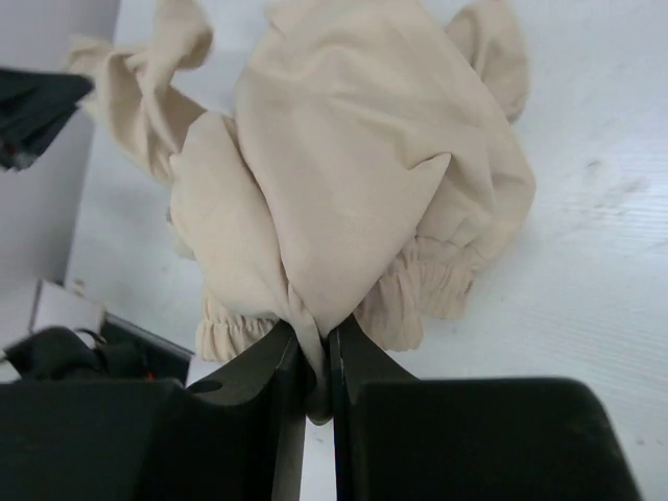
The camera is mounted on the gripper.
pixel (633,36) camera depth:
12.6 inches
distance from camera to pixel (61,174):
28.3 inches
pixel (633,36) / pixel (486,434) distance:
16.1 inches
pixel (438,15) distance from lens:
15.7 inches
pixel (61,174) to pixel (238,45) dist:
16.5 inches
